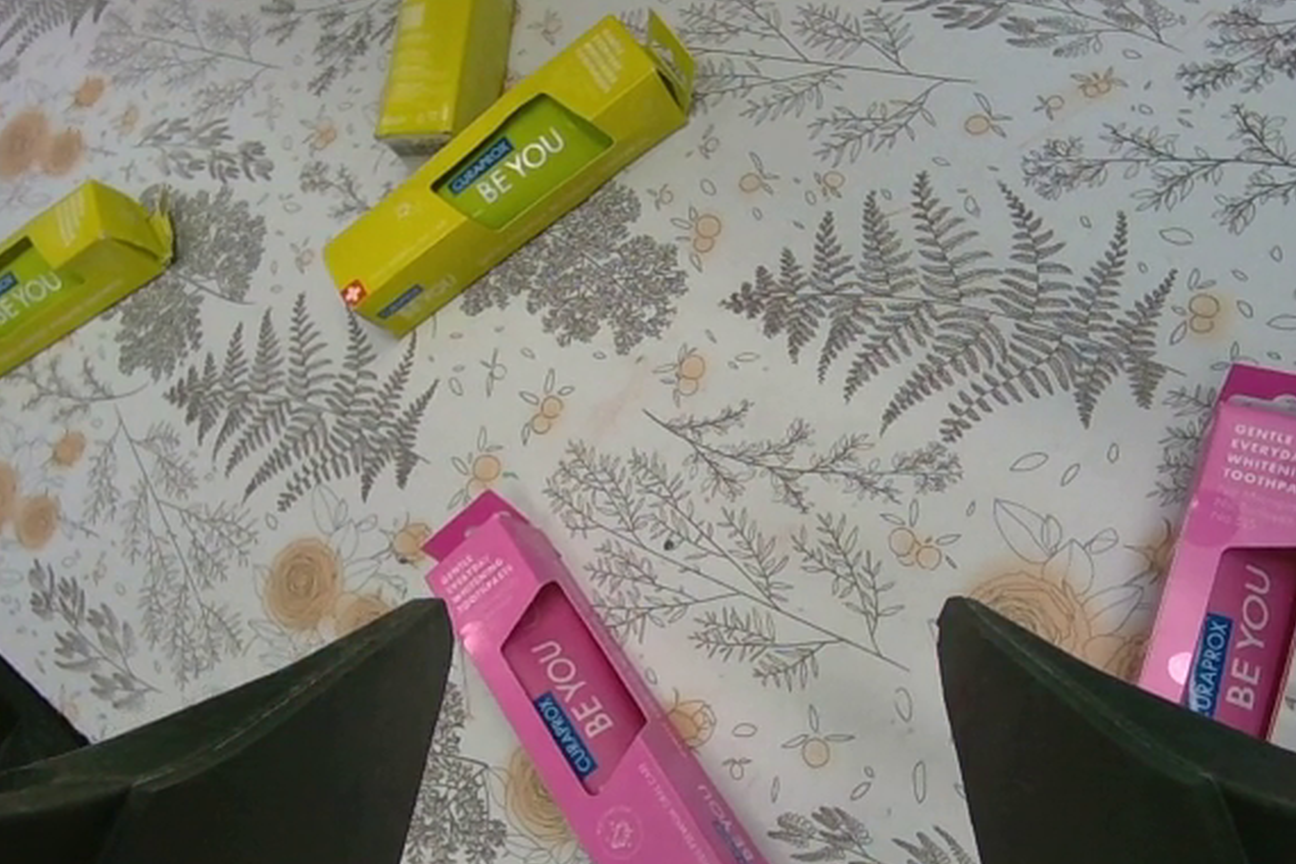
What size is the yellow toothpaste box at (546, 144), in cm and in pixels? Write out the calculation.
Real span ≈ 17.1 cm
Endpoints: (343, 299), (680, 43)
Span in the image = √((680 − 343)² + (299 − 43)²) = 423 px
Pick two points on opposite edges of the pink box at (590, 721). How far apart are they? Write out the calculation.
Real span ≈ 4.5 cm
Endpoints: (533, 761), (644, 686)
Span in the image = √((644 − 533)² + (761 − 686)²) = 134 px
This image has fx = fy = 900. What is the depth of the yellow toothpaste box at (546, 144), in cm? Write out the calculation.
Depth = focal length × real span ÷ span in the image = 900 × 17.1 ÷ 423 = 36.4 cm
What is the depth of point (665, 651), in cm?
32.3
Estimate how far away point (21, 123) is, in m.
0.524
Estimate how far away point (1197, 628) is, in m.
0.242
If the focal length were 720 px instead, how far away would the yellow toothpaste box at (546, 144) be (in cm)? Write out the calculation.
Depth = focal length × real span ÷ span in the image = 720 × 17.1 ÷ 423 = 29.1 cm
